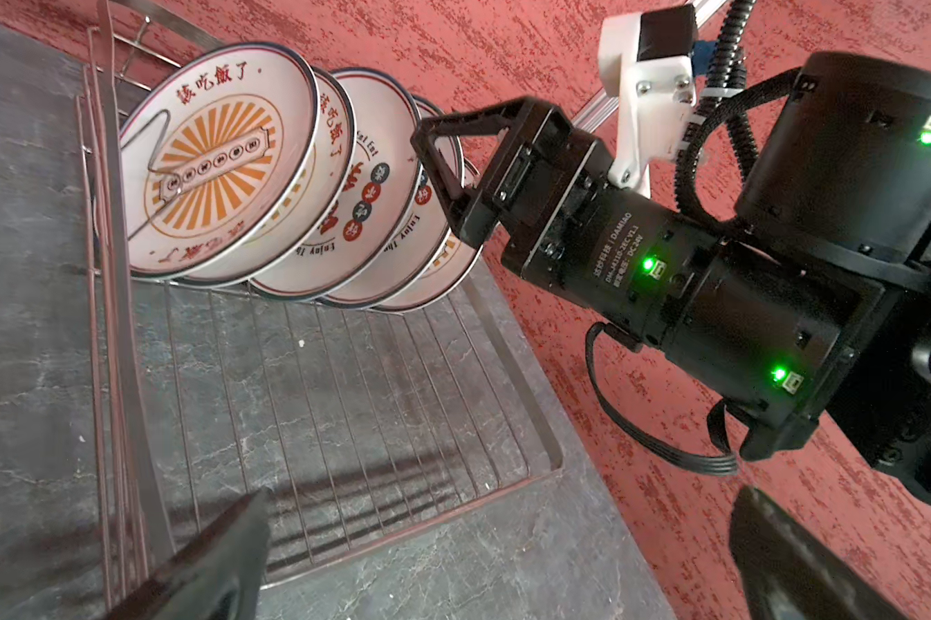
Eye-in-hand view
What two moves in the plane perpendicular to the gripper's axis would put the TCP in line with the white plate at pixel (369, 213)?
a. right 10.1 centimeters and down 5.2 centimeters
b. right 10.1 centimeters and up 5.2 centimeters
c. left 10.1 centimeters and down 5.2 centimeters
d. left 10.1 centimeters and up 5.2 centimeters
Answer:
c
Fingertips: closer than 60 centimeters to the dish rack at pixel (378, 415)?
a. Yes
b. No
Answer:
a
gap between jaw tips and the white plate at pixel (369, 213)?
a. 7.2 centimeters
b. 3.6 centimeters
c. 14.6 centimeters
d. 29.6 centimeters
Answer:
d
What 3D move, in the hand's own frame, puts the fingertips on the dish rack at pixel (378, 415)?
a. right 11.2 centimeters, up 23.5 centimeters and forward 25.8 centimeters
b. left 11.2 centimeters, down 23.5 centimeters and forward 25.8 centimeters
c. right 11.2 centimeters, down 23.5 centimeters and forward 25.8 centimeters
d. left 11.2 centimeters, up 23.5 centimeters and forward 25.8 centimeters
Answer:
b
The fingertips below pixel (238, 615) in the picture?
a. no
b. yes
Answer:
a
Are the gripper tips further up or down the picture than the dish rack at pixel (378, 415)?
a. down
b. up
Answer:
a
